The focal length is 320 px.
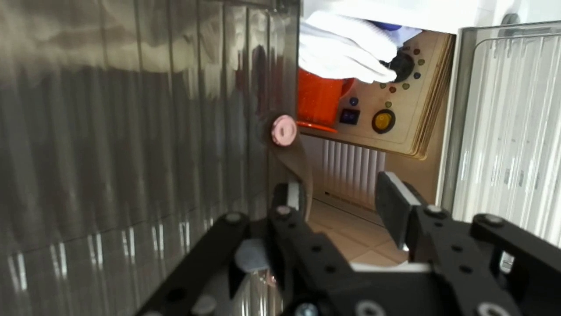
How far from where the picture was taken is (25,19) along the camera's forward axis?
0.10m

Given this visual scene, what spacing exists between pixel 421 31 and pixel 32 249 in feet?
0.93

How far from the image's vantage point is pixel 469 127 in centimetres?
28.4

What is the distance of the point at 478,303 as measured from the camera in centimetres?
7.4

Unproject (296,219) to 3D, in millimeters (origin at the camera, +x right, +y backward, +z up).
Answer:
(6, -121, -23)

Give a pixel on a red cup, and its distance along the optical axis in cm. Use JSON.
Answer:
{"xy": [320, 97], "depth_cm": 28.8}

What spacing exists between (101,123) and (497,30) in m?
0.28

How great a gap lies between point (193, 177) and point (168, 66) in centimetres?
4.7

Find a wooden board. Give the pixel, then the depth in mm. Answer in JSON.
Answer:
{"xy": [416, 109], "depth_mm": 278}

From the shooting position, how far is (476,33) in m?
0.26

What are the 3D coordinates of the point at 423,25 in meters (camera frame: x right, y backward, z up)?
(0.102, -0.232, 0.096)

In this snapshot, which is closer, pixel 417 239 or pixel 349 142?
pixel 417 239

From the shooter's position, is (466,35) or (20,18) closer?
(20,18)

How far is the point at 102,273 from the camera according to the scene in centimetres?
12.4

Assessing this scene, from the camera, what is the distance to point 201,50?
0.434ft

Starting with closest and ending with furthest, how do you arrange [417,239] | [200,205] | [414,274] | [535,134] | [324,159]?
1. [414,274]
2. [417,239]
3. [200,205]
4. [535,134]
5. [324,159]

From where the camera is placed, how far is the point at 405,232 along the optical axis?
0.443 feet

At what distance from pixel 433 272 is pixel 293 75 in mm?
107

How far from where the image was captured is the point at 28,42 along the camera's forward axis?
0.322 ft
